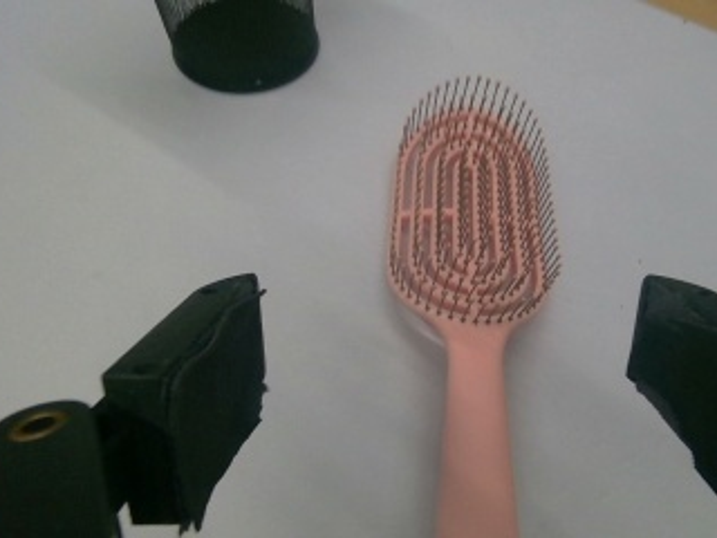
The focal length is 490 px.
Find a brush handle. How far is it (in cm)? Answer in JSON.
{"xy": [476, 478], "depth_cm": 15.5}
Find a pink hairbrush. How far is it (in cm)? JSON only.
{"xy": [473, 272], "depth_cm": 20.4}
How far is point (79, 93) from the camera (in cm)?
26.0
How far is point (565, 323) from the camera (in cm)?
21.2
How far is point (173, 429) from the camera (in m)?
0.064
